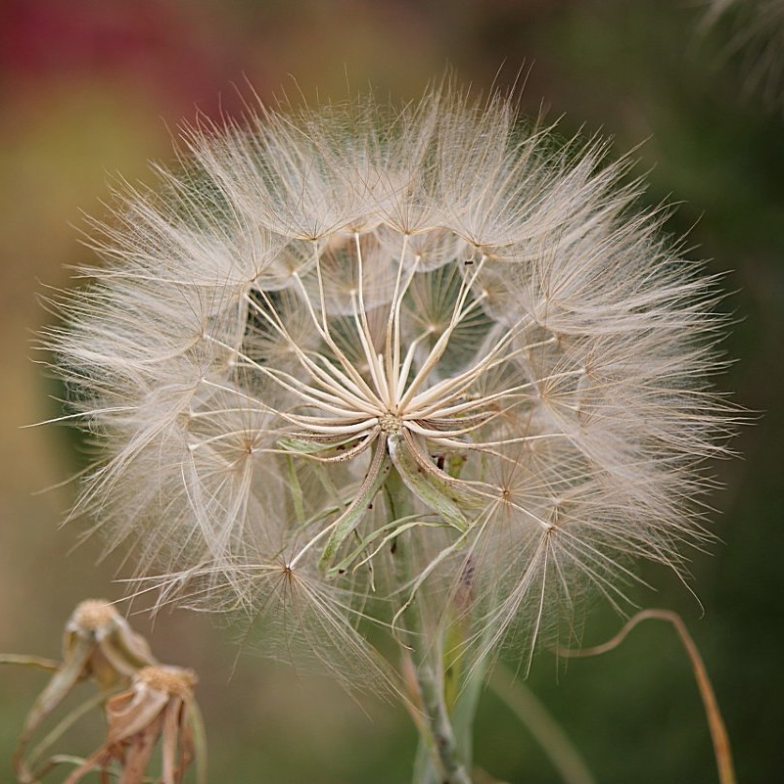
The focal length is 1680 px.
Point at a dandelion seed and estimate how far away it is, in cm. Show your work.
Position in the image: (394, 373)
Edge pixels: (47, 345), (725, 400)
Apparent size = √((725 − 47)² + (400 − 345)²) = 680 px
Real size ≈ 8.0 cm
Distance = focal length × real size / apparent size = 1680 × 8.0 / 680 = 19.8 cm
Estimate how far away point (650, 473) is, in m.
0.190
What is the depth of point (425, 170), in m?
0.202
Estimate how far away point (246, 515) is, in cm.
19.8
